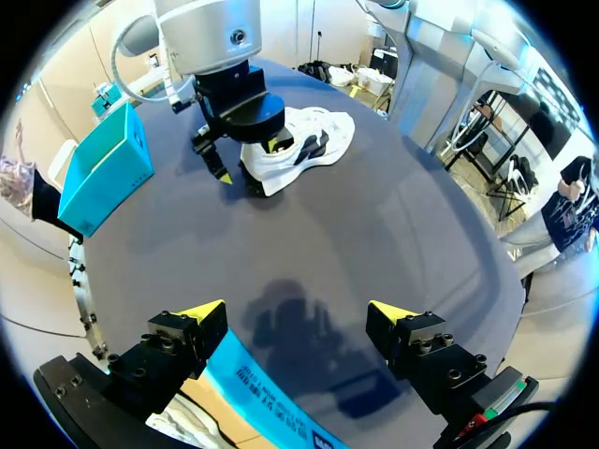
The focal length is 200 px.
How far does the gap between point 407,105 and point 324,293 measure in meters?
0.822

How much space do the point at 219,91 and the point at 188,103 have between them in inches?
1.95

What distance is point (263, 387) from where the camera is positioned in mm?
207

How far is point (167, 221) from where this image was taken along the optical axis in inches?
13.98

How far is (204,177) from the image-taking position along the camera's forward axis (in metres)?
0.398

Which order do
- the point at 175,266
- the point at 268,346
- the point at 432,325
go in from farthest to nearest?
the point at 175,266, the point at 268,346, the point at 432,325

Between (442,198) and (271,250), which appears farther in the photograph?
(442,198)

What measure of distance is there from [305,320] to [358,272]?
0.395ft

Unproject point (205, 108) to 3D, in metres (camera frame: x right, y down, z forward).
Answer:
(-0.110, -0.143, 0.185)

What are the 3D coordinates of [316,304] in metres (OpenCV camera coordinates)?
(0.030, 0.121, 0.302)

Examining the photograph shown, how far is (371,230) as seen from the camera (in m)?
0.354

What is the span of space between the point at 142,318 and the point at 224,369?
0.208 meters

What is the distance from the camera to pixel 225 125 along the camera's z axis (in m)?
0.178

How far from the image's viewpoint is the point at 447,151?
1.518 meters

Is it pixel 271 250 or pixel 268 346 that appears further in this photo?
pixel 271 250

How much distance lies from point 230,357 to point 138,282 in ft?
0.818

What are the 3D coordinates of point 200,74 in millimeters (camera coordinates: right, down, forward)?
(-96, -153, 132)

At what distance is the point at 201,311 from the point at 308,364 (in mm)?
256

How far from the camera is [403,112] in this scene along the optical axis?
667 mm

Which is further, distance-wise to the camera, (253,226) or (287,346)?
(253,226)

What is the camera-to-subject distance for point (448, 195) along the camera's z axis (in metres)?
0.396

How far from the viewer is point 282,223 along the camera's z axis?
1.172ft

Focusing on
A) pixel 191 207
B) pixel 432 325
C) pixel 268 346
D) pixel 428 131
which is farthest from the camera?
pixel 428 131
